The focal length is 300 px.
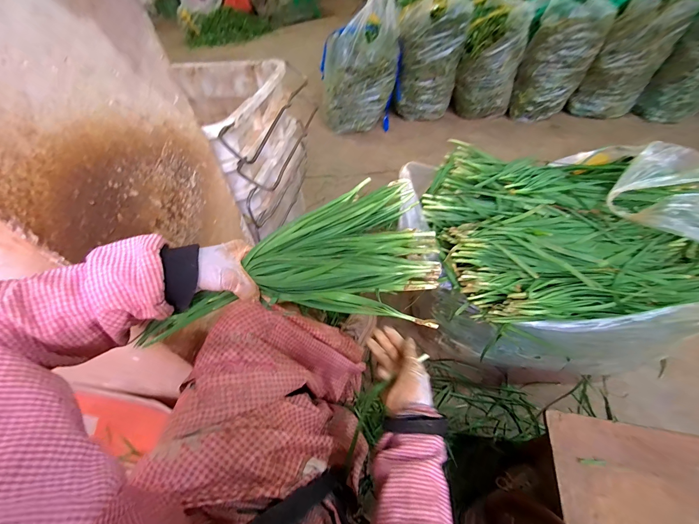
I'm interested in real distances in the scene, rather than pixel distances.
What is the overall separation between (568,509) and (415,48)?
1636mm

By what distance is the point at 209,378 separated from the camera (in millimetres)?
469

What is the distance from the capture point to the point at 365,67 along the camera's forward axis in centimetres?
137.2

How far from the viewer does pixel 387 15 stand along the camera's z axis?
4.076 feet

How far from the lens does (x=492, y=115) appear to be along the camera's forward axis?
5.117 feet

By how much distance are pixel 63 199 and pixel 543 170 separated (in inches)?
30.40

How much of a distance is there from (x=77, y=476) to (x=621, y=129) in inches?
78.48

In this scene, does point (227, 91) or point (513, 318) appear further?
point (227, 91)

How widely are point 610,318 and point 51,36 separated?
31.56 inches

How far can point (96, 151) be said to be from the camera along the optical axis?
14.98 inches

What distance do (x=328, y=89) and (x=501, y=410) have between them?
1529 millimetres

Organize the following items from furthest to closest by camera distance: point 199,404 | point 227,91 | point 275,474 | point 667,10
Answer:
1. point 667,10
2. point 227,91
3. point 199,404
4. point 275,474

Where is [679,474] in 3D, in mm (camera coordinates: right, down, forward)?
(498, 322, 447)

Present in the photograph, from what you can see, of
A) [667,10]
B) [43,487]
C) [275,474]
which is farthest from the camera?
[667,10]

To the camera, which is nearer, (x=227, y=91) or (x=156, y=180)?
(x=156, y=180)

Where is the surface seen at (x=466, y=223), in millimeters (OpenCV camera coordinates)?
(204, -67, 513)

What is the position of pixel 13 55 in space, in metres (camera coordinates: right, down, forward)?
(-0.335, -0.207, 0.296)

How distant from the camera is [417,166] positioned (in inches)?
21.85

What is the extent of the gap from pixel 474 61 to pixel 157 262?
1615 millimetres

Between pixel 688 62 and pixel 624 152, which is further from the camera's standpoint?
pixel 688 62

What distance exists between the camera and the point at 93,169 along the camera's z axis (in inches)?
14.82

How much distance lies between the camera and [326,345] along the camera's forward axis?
66.3cm

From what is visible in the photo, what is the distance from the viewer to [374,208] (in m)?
0.34
